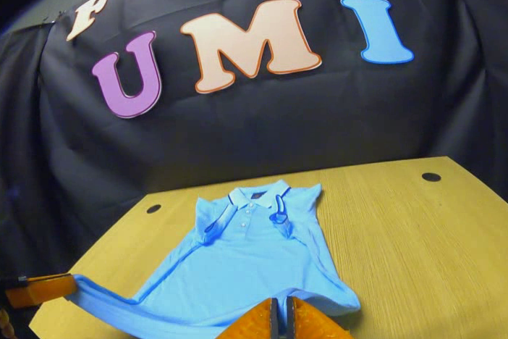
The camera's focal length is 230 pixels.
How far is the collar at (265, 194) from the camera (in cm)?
62.5
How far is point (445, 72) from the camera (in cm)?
47.6
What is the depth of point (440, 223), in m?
0.382
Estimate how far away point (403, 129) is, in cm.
60.7
